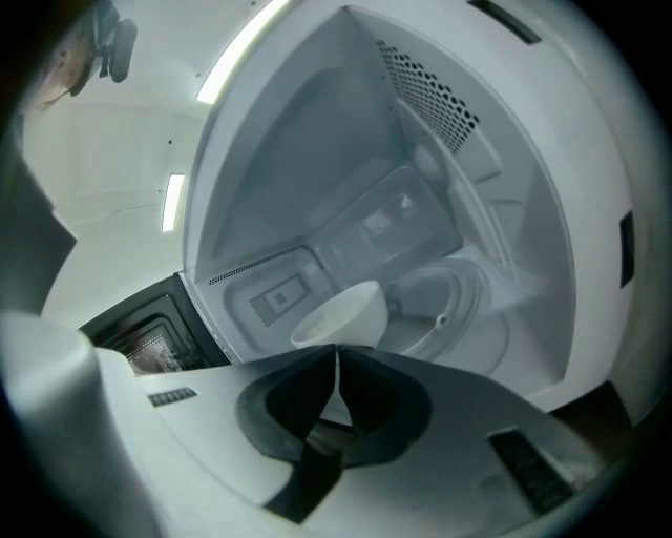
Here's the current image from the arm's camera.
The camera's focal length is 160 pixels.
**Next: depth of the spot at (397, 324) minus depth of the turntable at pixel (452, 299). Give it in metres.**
0.023 m

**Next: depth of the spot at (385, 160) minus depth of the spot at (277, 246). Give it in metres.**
-0.097 m

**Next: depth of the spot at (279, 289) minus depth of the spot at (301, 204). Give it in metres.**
0.112 m

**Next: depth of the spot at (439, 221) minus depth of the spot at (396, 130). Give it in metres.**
0.123 m

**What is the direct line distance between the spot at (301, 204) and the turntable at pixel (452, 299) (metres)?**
0.197 m

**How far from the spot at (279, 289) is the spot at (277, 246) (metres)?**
0.084 m

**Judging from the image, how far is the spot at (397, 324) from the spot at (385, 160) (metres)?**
0.212 m

